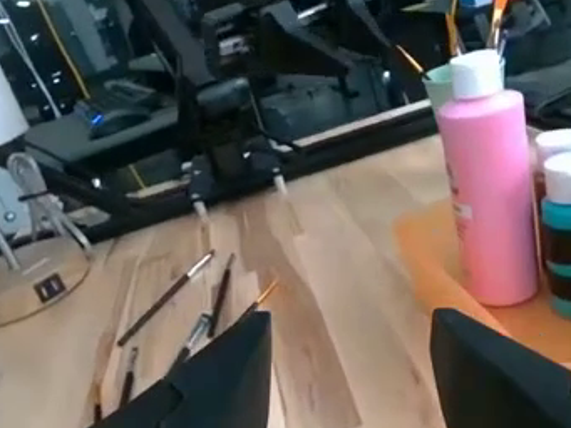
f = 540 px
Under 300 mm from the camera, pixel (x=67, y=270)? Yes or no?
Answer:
no
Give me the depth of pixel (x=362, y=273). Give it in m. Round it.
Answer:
Looks like 0.45 m.
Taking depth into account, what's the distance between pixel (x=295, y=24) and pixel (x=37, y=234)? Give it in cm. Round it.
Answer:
approx 45 cm
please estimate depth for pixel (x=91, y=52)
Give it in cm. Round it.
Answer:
343 cm or so.
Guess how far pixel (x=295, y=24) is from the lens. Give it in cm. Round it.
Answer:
Depth: 43 cm.
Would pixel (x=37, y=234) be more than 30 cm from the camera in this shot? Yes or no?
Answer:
yes
